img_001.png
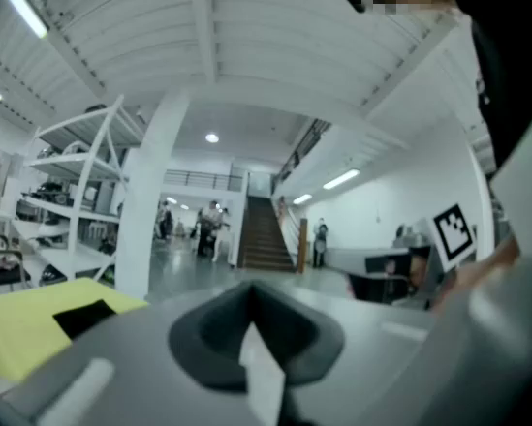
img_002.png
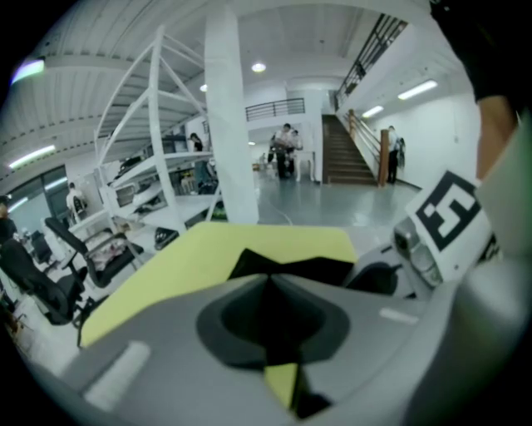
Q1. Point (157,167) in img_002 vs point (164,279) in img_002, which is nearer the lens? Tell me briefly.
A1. Point (164,279) in img_002.

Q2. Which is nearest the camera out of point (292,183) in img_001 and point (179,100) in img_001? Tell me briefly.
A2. Should be point (179,100) in img_001.

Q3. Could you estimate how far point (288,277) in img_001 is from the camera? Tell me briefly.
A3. Depth: 2.78 metres.

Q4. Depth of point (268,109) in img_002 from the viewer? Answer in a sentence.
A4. I'd estimate 5.09 metres.

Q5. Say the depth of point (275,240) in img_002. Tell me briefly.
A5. Close to 0.39 metres.

